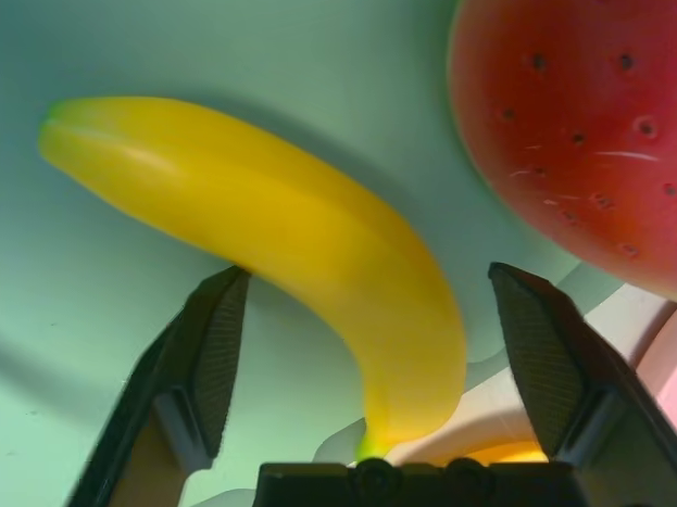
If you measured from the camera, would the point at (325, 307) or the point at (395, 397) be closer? The point at (325, 307)
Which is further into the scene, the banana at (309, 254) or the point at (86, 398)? The point at (86, 398)
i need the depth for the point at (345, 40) Roughly 4.4 inches
